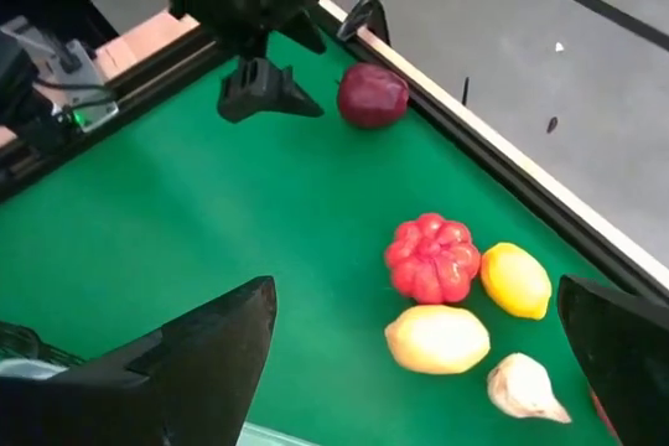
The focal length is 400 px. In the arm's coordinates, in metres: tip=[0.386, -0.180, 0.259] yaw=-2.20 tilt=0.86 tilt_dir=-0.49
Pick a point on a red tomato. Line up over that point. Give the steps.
Red tomato: at (431, 259)
Spot straight below the gripper: (447, 391)
Offset right in the picture: about -0.005 m
Offset up in the picture: about 0.095 m
Picture right, in the arm's axes = (cos(yaw), sin(yaw)) = (cos(-2.20), sin(-2.20)) = (-0.589, -0.808)
Picture up, in the arm's axes = (-sin(yaw), cos(yaw)) = (0.808, -0.589)
Move = offset right * picture right + offset up * picture up = -0.005 * (-0.589, -0.808) + 0.095 * (0.808, -0.589) = (0.080, -0.052) m
Goal = tip + move = (0.386, -0.180) + (0.080, -0.052) = (0.466, -0.232) m
Distance to move = sqrt(0.080^2 + (-0.052)^2) = 0.095 m
Lined up already (within 0.02 m)? 0.095 >= 0.02, so no
